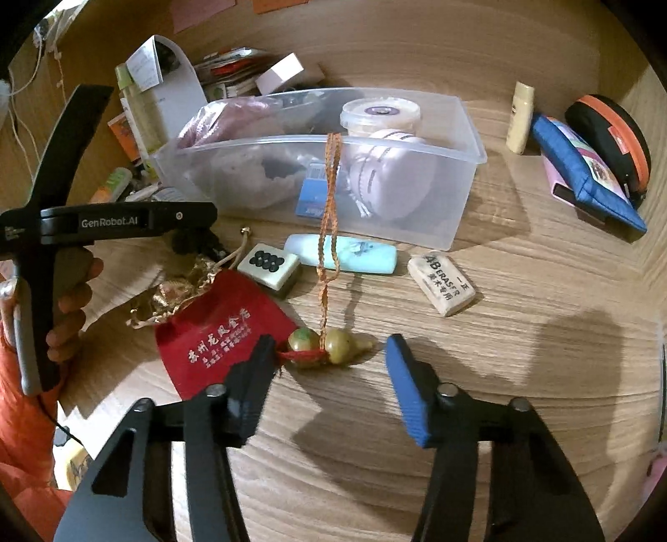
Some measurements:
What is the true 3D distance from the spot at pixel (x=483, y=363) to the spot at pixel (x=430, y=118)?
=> Approximately 9.2 inches
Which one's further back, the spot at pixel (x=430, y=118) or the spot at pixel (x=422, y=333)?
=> The spot at pixel (x=430, y=118)
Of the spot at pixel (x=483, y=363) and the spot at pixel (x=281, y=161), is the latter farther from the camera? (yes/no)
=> Yes
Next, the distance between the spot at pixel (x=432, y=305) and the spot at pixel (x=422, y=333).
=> Approximately 0.8 inches
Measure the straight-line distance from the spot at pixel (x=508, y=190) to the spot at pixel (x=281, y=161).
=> Approximately 8.4 inches
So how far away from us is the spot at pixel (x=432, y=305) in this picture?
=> Approximately 5.4 inches
